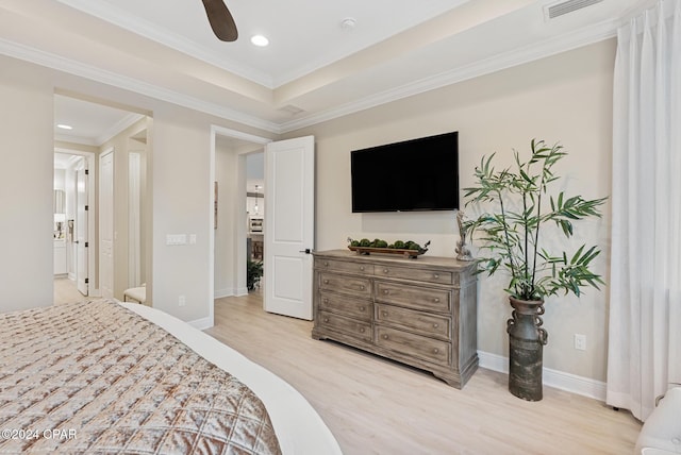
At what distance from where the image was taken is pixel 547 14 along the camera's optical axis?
2094mm

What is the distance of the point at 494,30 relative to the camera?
226 cm

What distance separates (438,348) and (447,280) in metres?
0.55

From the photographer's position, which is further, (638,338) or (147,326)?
(638,338)

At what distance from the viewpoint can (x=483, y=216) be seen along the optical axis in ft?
8.80

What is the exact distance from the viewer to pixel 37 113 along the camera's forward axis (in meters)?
2.55

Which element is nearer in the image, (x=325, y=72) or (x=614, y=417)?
(x=614, y=417)

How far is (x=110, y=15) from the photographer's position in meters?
2.44

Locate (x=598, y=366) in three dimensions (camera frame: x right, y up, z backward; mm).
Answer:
(1873, -1008, -2262)

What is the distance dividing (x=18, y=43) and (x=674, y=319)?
16.1 ft

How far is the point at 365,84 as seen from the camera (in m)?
3.14

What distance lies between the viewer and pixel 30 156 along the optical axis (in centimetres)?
252

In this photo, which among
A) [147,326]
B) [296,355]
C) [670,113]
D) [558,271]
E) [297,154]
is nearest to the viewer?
[147,326]

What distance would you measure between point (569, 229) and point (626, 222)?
1.10 feet

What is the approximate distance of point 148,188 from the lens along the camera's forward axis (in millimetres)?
3330

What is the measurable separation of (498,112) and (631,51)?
862mm

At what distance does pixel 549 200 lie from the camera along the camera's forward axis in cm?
245

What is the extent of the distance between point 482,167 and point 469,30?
1.07 m

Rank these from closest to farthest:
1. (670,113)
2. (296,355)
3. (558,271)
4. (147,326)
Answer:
1. (147,326)
2. (670,113)
3. (558,271)
4. (296,355)

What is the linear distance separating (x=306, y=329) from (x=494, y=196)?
98.1 inches

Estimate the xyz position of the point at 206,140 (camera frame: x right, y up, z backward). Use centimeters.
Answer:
(-157, 102, -366)

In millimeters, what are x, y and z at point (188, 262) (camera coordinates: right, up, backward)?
(-1721, -393, -3537)
